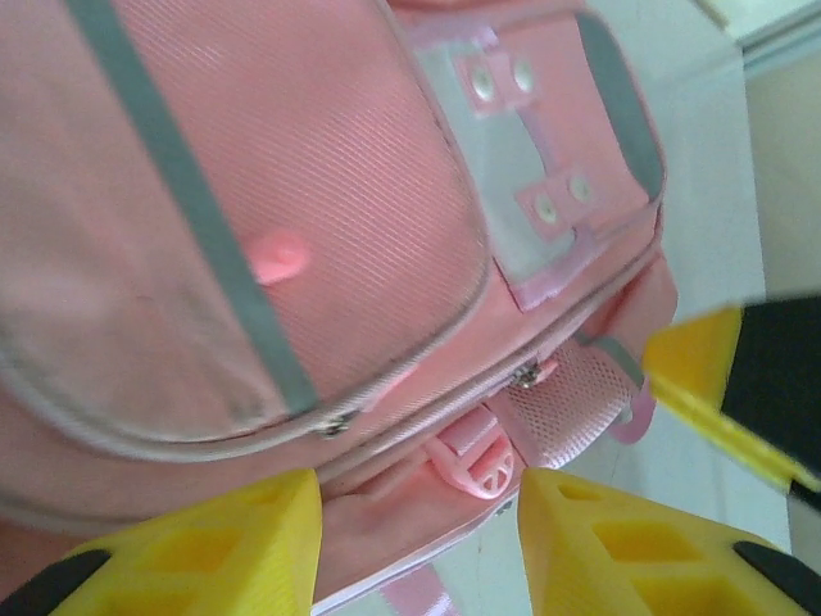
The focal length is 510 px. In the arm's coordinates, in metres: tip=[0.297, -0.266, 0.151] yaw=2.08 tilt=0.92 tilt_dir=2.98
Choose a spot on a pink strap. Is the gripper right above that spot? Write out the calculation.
Pink strap: pixel (417, 593)
Going straight down, the gripper lands at: (271, 463)
Gap right in the picture ≈ 0.101 m
Gap up in the picture ≈ -0.071 m
Picture right, in the arm's axes = (cos(yaw), sin(yaw)) = (cos(2.08), sin(2.08)) = (-0.487, 0.873)
Picture up, in the arm's axes = (-sin(yaw), cos(yaw)) = (-0.873, -0.487)
Move = gap right × picture right + gap up × picture up = 0.101 × (-0.487, 0.873) + (-0.071) × (-0.873, -0.487) = (0.013, 0.123) m
New position = tip + move = (0.297, -0.266) + (0.013, 0.123) = (0.310, -0.143) m
Distance to move = √(0.013² + 0.123²) = 0.124 m
Lined up (within 0.02 m)? 0.124 ≥ 0.02, so no
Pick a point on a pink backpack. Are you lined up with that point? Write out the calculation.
Pink backpack: pixel (340, 238)
Going straight down, the gripper lands at: (271, 463)
Gap right in the picture ≈ 0.010 m
Gap up in the picture ≈ 0.065 m
Picture right, in the arm's axes = (cos(yaw), sin(yaw)) = (cos(2.08), sin(2.08)) = (-0.487, 0.873)
Picture up, in the arm's axes = (-sin(yaw), cos(yaw)) = (-0.873, -0.487)
Move = gap right × picture right + gap up × picture up = 0.010 × (-0.487, 0.873) + 0.065 × (-0.873, -0.487) = (-0.062, -0.023) m
New position = tip + move = (0.297, -0.266) + (-0.062, -0.023) = (0.235, -0.289) m
Distance to move = √((-0.062)² + (-0.023)²) = 0.066 m
Lined up (within 0.02 m)? 0.066 ≥ 0.02, so no
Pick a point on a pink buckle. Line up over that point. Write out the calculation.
Pink buckle: pixel (471, 452)
Going straight down, the gripper lands at: (271, 463)
Gap right in the picture ≈ 0.078 m
Gap up in the picture ≈ -0.001 m
Picture right, in the arm's axes = (cos(yaw), sin(yaw)) = (cos(2.08), sin(2.08)) = (-0.487, 0.873)
Picture up, in the arm's axes = (-sin(yaw), cos(yaw)) = (-0.873, -0.487)
Move = gap right × picture right + gap up × picture up = 0.078 × (-0.487, 0.873) + (-0.001) × (-0.873, -0.487) = (-0.037, 0.069) m
New position = tip + move = (0.297, -0.266) + (-0.037, 0.069) = (0.260, -0.197) m
Distance to move = √((-0.037)² + 0.069²) = 0.078 m
Lined up before the move (within 0.02 m)? 0.078 ≥ 0.02, so no
